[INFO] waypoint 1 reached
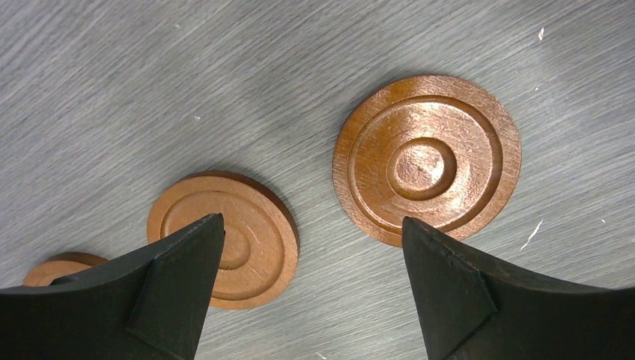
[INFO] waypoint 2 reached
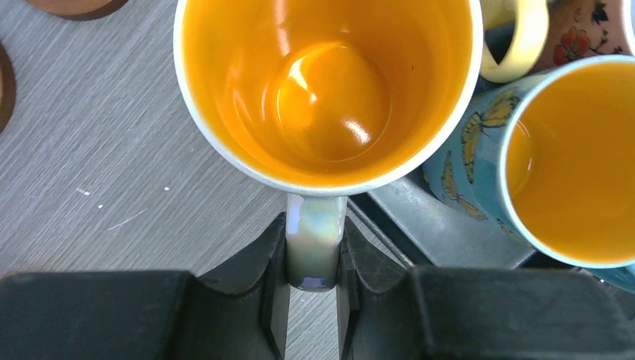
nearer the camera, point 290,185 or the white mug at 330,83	point 290,185
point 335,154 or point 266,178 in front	point 266,178
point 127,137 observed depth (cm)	24.6
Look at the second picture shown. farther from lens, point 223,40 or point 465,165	point 465,165
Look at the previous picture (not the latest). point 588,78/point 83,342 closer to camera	point 83,342
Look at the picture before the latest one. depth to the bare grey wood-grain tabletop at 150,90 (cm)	20.2
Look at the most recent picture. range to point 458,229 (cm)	24.7
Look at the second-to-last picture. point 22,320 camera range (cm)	5.0
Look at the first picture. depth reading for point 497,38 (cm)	17.3
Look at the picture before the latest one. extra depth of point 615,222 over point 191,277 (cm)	9.3
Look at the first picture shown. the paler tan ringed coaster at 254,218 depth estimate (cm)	22.0
